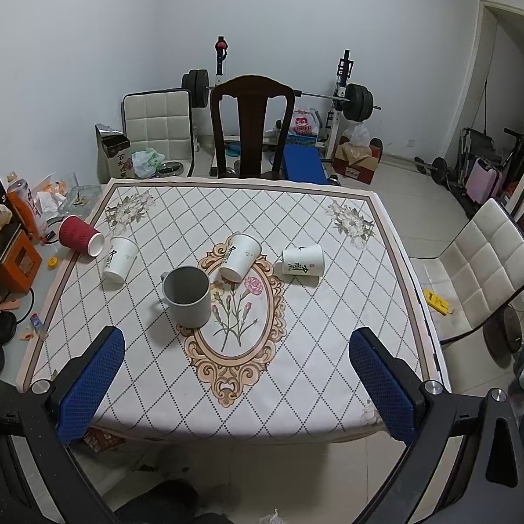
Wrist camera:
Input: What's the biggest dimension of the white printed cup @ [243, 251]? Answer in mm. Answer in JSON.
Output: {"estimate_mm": 106}
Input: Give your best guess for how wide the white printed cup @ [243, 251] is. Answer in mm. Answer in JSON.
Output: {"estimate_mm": 63}
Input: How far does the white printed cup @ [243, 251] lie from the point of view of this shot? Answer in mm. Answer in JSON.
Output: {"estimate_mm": 576}
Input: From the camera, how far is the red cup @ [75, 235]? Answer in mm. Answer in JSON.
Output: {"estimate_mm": 592}
